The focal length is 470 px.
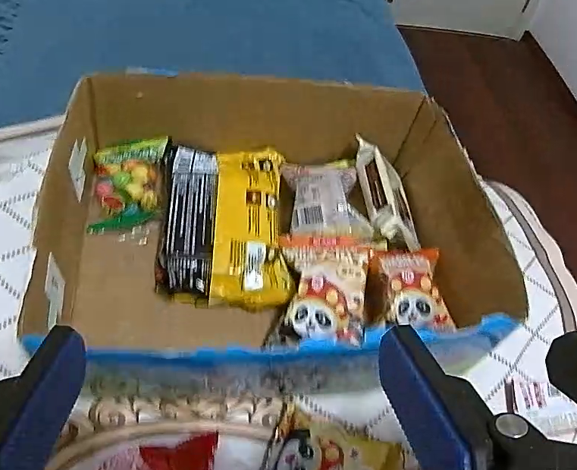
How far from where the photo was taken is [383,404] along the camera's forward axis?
13.78 inches

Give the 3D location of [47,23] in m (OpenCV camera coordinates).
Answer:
(-0.606, -0.538, 0.990)

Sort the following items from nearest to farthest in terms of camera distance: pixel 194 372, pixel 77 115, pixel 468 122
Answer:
pixel 194 372, pixel 77 115, pixel 468 122

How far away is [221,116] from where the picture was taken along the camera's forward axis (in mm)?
417

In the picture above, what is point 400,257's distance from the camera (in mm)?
382

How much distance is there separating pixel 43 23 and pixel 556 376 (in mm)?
1255

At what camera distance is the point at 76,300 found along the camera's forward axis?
343 mm

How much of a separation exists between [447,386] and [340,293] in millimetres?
280

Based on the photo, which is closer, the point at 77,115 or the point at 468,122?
the point at 77,115

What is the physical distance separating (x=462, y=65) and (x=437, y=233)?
1.702 meters

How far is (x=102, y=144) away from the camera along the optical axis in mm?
410

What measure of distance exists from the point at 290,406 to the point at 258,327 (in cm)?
6.9

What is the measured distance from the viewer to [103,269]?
36.4 centimetres

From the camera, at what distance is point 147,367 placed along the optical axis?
252 mm

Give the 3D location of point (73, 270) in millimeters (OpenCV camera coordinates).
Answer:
(-169, 30, 343)

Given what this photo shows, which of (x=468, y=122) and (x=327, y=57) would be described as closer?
(x=327, y=57)

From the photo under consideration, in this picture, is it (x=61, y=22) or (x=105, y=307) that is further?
(x=61, y=22)

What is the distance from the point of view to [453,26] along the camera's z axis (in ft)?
6.468

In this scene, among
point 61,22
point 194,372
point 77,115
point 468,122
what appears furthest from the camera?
point 468,122

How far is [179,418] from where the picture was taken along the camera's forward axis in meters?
0.315

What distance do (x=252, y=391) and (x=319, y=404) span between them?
0.059m

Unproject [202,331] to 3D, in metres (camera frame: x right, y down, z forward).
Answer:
(-0.066, 0.076, 0.356)

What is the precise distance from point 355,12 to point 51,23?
0.810m
